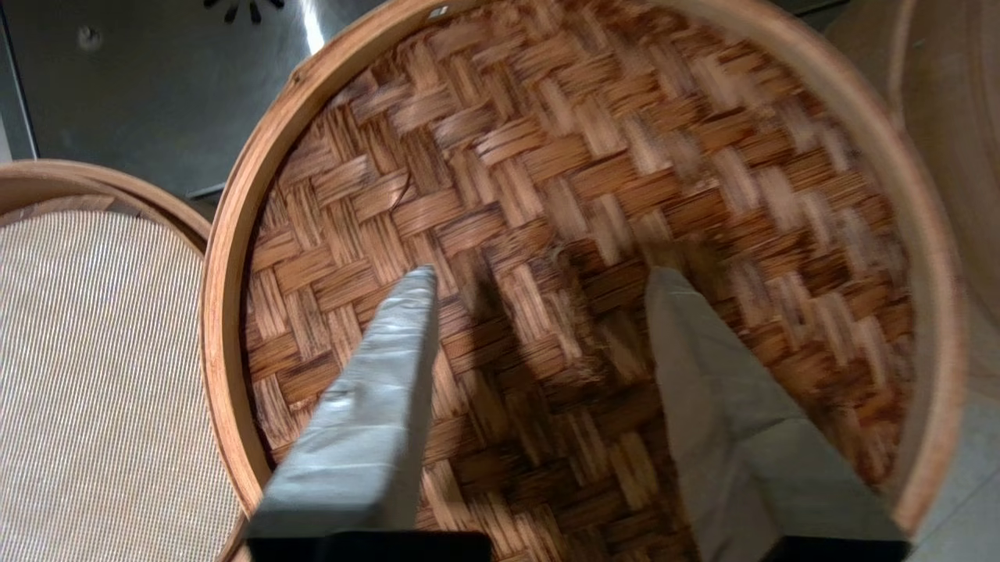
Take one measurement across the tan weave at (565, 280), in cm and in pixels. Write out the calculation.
Real size ≈ 24.3 cm
Endpoints: (248, 280), (906, 280)
Apparent size = 906 − 248 = 658 px
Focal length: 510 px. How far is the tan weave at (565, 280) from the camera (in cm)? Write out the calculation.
Depth = focal length × real size / apparent size = 510 × 24.3 / 658 = 18.8 cm
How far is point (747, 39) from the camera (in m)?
0.191
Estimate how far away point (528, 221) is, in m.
0.187
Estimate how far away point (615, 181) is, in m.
0.187
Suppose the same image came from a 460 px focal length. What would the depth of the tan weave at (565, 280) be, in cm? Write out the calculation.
Depth = focal length × real size / apparent size = 460 × 24.3 / 658 = 17.0 cm
